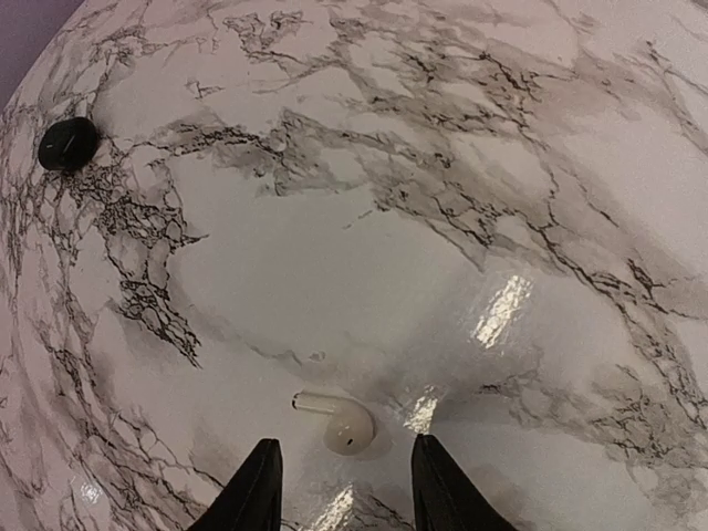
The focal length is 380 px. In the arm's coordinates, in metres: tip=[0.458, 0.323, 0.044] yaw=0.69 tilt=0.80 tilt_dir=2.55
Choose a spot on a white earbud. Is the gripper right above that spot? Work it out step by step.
White earbud: pixel (350, 431)
Going straight down, the gripper lands at: (373, 438)
Error right in the image ≈ -0.009 m
Error up in the image ≈ 0.002 m
Image right, in the arm's axes = (cos(yaw), sin(yaw)) = (cos(0.69), sin(0.69)) = (0.771, 0.637)
Image up, in the arm's axes = (-sin(yaw), cos(yaw)) = (-0.637, 0.771)
Move = error right · image right + error up · image up = -0.009 · (0.771, 0.637) + 0.002 · (-0.637, 0.771) = (-0.008, -0.004) m
Target = tip + move = (0.458, 0.323) + (-0.008, -0.004) = (0.450, 0.319) m
Distance to move = √((-0.008)² + (-0.004)²) = 0.009 m
Lined up (within 0.02 m)? 0.009 < 0.02, so yes
